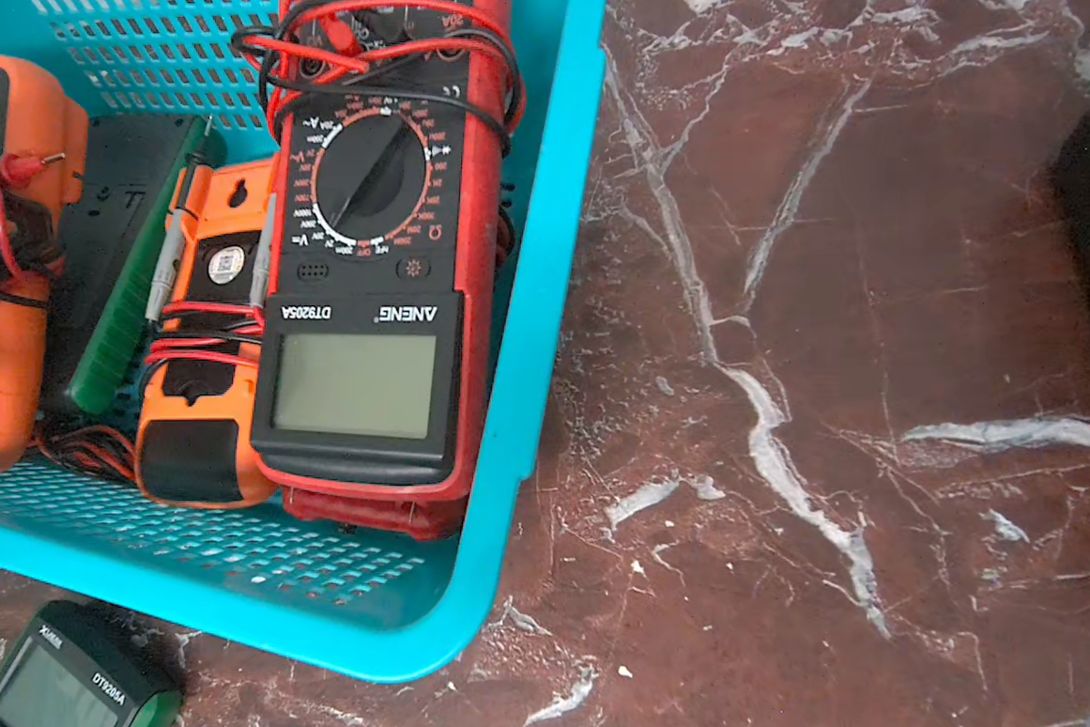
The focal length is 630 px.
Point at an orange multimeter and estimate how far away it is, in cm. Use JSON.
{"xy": [193, 453], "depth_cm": 28.6}
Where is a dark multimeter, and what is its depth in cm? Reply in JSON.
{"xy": [369, 402], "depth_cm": 22.2}
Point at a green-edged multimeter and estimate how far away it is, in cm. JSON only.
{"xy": [81, 695], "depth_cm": 29.6}
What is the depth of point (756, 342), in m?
0.282
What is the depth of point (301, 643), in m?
0.190
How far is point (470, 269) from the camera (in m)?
0.218
